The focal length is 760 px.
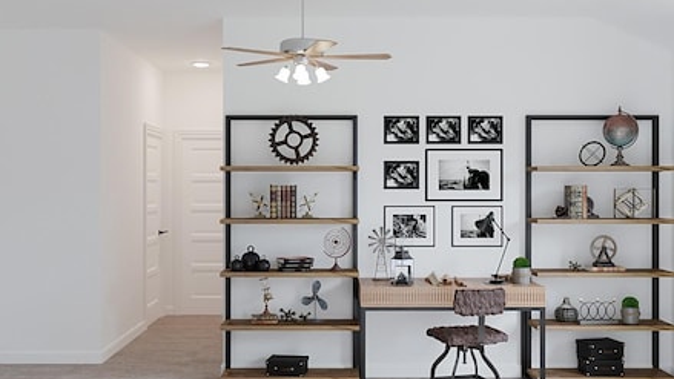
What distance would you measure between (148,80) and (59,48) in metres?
1.66

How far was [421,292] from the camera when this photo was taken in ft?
17.4

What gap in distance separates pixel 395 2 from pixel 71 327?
145 inches

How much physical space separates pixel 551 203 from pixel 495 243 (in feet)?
1.74

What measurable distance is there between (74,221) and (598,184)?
420 centimetres

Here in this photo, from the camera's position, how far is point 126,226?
7.06 m

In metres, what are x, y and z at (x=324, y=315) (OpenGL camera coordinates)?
(-0.10, -0.97, -5.87)

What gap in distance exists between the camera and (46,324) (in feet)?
20.4

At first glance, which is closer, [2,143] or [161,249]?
[2,143]

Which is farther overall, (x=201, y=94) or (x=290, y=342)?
(x=201, y=94)

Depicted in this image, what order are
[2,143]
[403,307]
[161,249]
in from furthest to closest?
[161,249] > [2,143] > [403,307]

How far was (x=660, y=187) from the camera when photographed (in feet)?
19.0

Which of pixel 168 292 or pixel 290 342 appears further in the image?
pixel 168 292

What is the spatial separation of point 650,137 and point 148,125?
4.80 meters

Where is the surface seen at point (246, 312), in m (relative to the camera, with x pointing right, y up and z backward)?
(-0.70, -0.95, -5.86)

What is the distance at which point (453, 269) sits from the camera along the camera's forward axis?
5887 millimetres

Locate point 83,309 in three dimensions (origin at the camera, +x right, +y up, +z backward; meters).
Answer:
(-2.08, -0.98, -6.23)

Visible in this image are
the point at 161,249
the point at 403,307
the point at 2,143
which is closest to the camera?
the point at 403,307

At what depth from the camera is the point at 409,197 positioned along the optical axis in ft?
19.3

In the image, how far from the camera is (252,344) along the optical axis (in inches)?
231

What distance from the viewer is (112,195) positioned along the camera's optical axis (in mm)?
6643

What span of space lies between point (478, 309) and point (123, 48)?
407 centimetres

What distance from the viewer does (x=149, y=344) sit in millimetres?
7074
